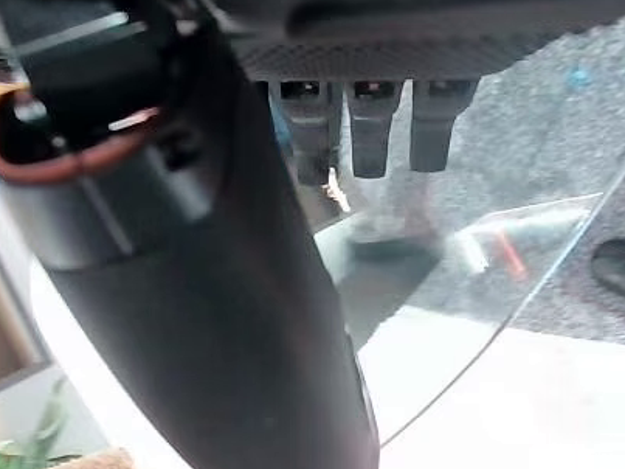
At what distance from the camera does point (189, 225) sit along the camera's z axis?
0.178ft

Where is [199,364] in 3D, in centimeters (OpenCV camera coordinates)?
(-1.6, 1.8, 6.7)

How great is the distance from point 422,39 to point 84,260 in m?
0.050

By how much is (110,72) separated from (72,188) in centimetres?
1.3

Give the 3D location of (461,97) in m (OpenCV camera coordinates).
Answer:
(0.035, -0.033, 0.108)

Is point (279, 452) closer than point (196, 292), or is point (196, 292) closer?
point (196, 292)

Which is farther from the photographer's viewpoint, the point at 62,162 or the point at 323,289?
the point at 323,289

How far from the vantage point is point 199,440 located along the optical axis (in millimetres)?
78

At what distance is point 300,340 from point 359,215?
0.147 m

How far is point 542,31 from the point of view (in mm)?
56

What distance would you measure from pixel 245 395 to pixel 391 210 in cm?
16.2

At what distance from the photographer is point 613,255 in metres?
0.551

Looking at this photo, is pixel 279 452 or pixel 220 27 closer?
pixel 220 27

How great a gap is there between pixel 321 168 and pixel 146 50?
9.0 centimetres

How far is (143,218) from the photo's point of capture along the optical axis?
0.052 m

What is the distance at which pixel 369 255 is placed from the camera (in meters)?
0.227

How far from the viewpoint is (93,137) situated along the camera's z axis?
0.053 metres

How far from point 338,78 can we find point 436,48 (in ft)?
0.065

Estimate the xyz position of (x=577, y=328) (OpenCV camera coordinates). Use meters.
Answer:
(0.354, 0.124, 0.624)

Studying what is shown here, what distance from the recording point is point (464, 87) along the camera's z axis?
4.13 inches

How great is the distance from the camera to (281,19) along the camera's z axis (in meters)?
0.053
